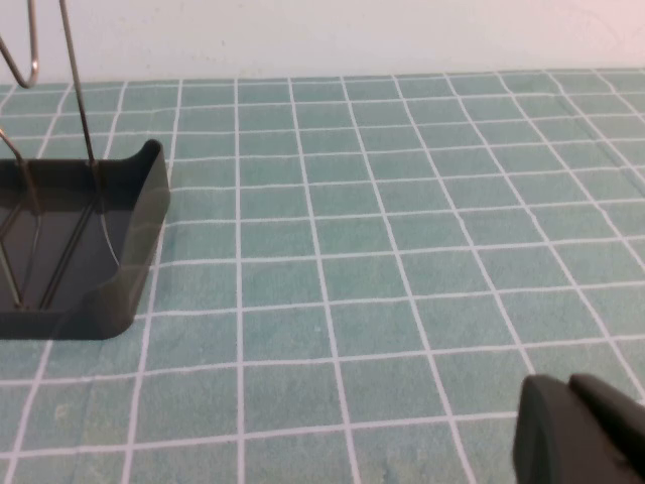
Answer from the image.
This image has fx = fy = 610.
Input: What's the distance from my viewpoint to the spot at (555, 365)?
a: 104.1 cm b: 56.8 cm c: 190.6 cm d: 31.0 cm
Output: d
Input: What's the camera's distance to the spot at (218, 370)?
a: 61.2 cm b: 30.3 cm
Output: b
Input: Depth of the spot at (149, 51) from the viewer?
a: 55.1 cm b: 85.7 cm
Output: a
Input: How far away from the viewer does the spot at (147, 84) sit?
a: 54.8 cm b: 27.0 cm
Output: a
